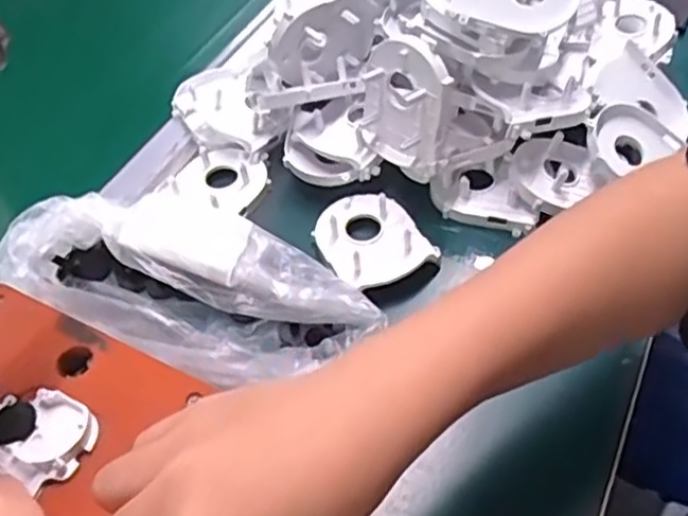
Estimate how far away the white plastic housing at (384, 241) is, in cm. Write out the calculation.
Edge pixels: (335, 201), (403, 278)
Physical span ≈ 6.8 cm
Apparent span = sqrt((403 - 335)^2 + (278 - 201)^2) = 103 px
Focal length ≈ 710 px
Depth = focal length * physical span / apparent span = 710 * 6.8 / 103 = 46.9 cm
